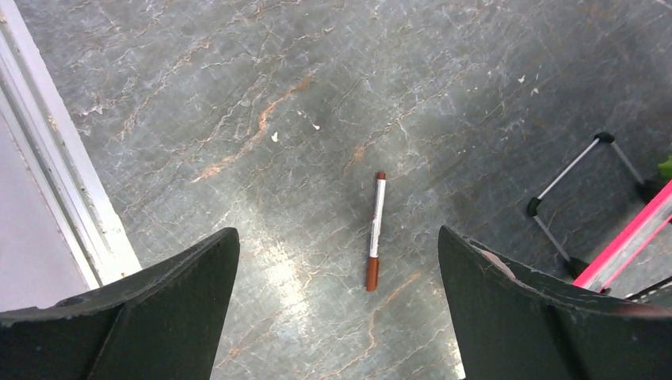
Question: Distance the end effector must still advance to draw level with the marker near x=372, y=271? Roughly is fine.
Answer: The fingertips would draw level with the marker after a forward move of 105 mm.

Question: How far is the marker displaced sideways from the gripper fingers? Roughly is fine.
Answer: In the left-right direction, the marker is displaced from the claw by 39 mm right.

